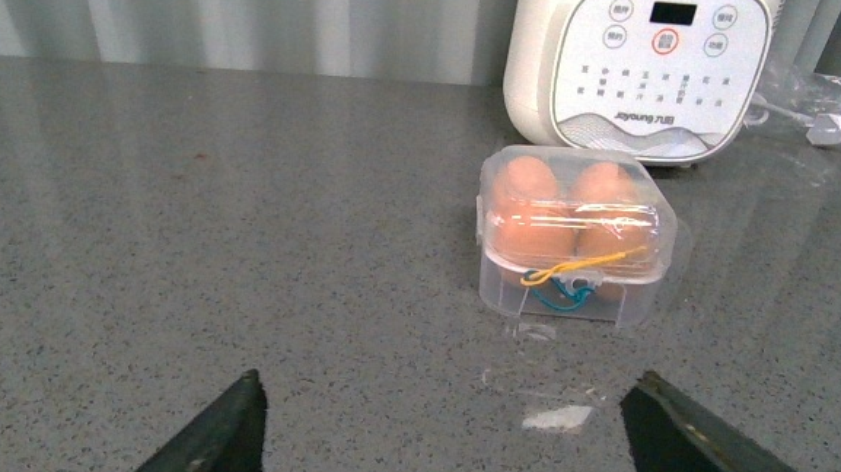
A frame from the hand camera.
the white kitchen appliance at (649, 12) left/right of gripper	Right.
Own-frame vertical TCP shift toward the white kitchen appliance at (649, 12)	Up.
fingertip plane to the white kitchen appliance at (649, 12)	384 mm.
